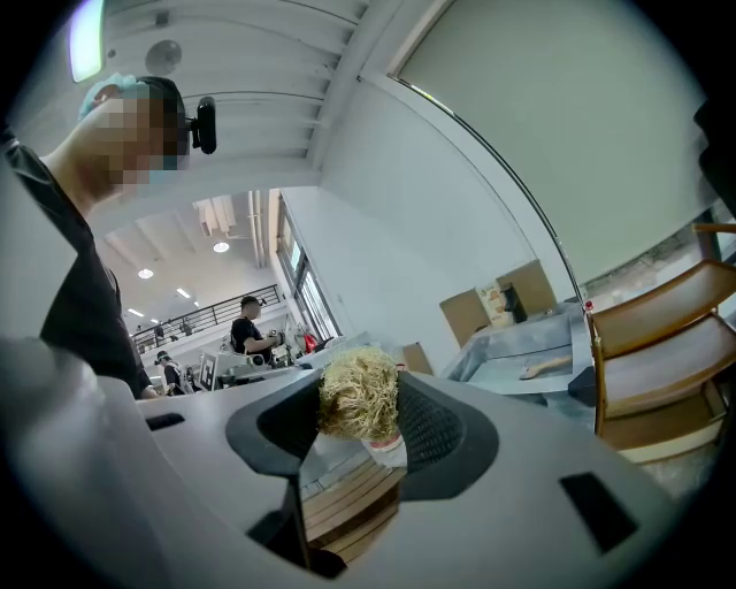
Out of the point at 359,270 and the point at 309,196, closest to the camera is the point at 359,270.
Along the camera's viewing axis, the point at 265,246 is 670 cm out.
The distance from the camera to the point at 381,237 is 136 cm.
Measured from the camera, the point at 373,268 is 156 cm away.
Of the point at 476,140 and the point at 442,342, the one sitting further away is the point at 442,342.
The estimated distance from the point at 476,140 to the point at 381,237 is 91 cm.
